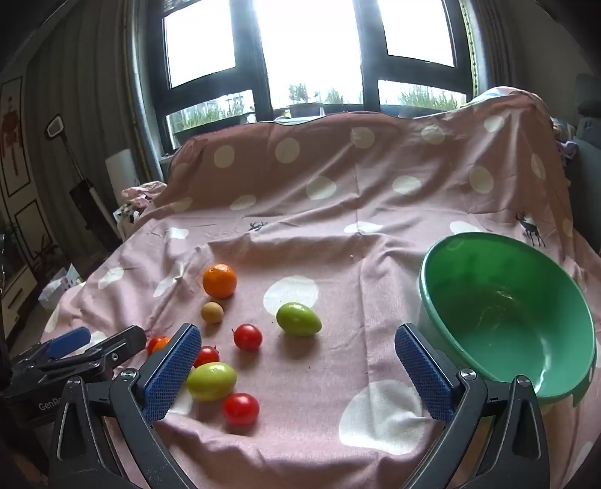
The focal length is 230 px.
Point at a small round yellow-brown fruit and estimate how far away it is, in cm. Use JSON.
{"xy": [211, 311], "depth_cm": 25.2}
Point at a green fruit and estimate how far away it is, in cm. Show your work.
Pixel: (297, 319)
Edge pixels: (276, 319), (319, 319)
Apparent size = 319 − 276 = 43 px
Actual size ≈ 4.3 cm
Distance = focal length × actual size ÷ apparent size = 230 × 4.3 ÷ 43 = 23.0 cm
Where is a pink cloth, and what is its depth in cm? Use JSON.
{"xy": [326, 213], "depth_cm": 43.1}
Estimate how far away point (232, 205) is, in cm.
56.3
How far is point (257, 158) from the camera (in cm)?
58.2
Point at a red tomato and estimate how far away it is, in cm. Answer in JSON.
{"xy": [240, 408], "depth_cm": 14.9}
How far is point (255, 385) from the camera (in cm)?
18.9
